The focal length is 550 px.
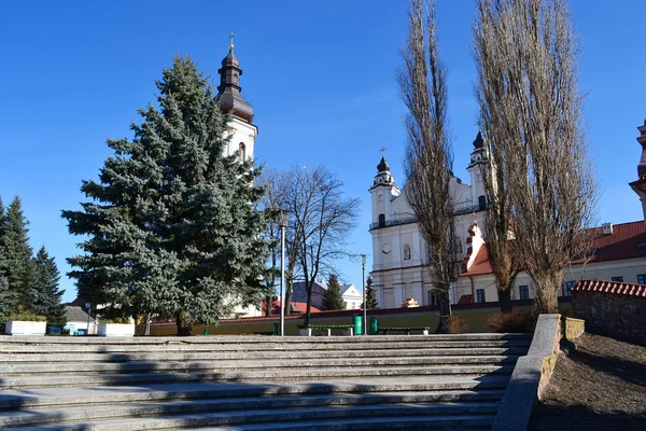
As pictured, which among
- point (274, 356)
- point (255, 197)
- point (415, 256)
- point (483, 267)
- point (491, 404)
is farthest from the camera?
point (415, 256)

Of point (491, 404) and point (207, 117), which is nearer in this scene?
point (491, 404)

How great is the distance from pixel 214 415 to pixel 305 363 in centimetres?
297

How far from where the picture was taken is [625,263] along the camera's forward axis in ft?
120

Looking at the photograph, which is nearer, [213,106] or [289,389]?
[289,389]

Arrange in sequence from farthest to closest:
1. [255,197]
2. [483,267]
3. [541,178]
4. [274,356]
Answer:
[483,267]
[255,197]
[541,178]
[274,356]

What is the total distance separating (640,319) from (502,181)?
6537 mm

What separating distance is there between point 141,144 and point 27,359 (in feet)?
33.9

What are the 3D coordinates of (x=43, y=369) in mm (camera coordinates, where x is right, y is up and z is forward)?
(-4165, -2287, 8211)

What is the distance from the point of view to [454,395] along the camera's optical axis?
7957 millimetres

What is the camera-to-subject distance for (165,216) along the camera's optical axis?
16516 mm

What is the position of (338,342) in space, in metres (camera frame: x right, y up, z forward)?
(0.32, -2.57, 11.20)

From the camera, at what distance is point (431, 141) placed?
1897 cm

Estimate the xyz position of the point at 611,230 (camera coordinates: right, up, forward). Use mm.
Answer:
(20800, -1050, 39781)

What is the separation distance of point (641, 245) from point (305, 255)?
22.4m

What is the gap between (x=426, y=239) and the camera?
1877cm

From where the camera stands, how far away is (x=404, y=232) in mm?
60281

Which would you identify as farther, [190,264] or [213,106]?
[213,106]

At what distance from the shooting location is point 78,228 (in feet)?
55.8

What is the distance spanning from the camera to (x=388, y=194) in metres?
63.5

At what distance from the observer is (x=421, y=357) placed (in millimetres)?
10078

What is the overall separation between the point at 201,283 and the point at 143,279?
5.34ft

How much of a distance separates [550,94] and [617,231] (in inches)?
1122
